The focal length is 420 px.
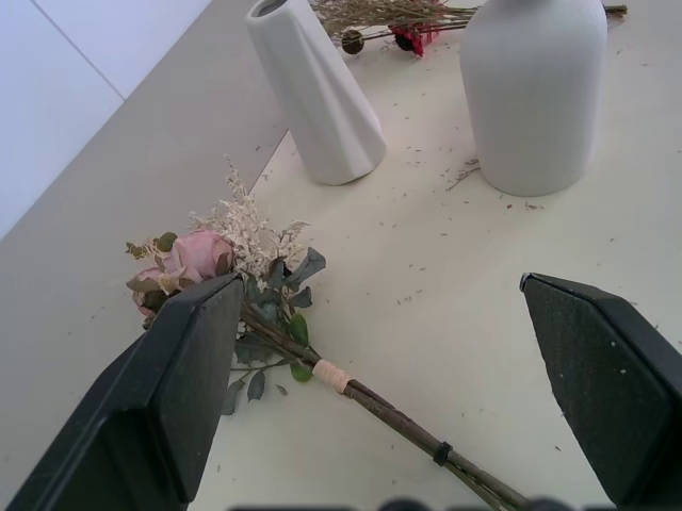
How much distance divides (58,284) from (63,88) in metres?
0.34

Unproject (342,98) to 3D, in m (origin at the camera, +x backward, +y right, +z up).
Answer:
(-0.322, 0.002, 0.124)

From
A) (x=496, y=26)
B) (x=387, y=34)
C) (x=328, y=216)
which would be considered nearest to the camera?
(x=496, y=26)

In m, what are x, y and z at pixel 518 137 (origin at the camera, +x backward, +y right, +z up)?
(-0.253, 0.108, 0.074)

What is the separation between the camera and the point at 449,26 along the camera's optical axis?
414 mm

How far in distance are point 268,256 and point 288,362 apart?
7.5 cm

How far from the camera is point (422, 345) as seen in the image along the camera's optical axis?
263 mm

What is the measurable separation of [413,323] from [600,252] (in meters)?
0.12

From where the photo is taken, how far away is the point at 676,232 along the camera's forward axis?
23.9cm

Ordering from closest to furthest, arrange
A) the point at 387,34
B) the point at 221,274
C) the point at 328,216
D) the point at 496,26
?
the point at 496,26, the point at 221,274, the point at 328,216, the point at 387,34

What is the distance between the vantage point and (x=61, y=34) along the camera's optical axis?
2.024 feet

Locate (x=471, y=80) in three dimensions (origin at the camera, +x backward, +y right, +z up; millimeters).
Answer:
(-240, 76, 103)

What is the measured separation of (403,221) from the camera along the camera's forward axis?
32.6cm

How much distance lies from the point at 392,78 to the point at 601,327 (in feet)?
1.37

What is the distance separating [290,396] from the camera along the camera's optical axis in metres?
0.28

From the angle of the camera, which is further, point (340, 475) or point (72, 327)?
point (72, 327)

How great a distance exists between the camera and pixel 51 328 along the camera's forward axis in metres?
0.43

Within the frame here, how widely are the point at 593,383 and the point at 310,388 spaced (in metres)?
0.22

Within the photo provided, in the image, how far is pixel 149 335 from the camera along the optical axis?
0.234 ft

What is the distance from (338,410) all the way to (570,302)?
0.668ft

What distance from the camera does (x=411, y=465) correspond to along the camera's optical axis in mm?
227

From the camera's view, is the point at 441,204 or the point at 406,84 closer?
the point at 441,204

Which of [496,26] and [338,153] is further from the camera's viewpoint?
[338,153]
